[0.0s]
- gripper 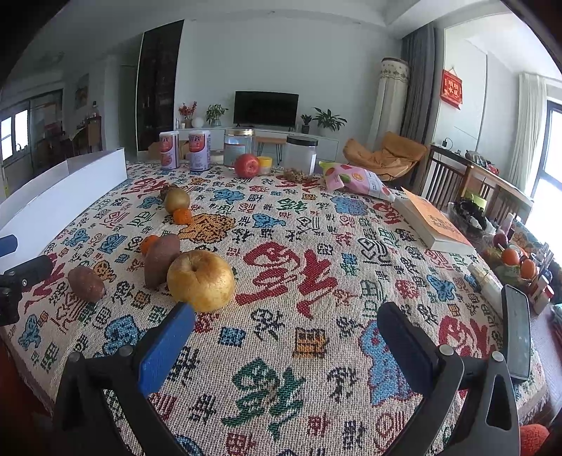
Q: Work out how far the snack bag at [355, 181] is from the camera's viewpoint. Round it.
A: 51 cm
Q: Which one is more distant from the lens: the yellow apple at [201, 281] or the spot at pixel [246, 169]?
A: the spot at pixel [246, 169]
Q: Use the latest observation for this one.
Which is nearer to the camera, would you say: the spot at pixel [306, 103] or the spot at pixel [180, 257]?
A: the spot at pixel [180, 257]
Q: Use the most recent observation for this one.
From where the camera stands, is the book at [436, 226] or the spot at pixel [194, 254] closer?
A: the spot at pixel [194, 254]
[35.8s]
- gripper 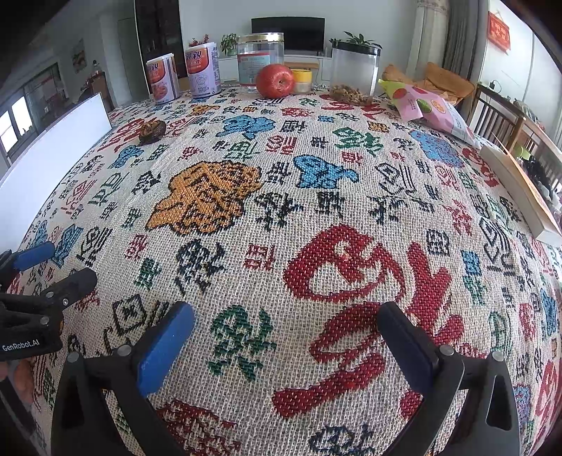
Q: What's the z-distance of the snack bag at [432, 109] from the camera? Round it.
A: 24 cm
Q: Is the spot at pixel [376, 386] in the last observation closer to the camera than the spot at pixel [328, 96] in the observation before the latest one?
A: yes
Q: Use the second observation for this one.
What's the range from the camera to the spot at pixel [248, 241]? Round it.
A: 14 cm
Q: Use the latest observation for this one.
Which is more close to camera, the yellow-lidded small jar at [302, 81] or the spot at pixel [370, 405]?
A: the spot at pixel [370, 405]
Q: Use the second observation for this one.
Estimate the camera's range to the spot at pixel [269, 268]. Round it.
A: 13 cm
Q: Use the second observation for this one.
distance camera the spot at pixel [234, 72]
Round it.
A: 204 cm
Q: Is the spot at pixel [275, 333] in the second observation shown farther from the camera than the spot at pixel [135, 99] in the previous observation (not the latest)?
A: no
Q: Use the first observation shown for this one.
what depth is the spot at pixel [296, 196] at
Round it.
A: 47 cm
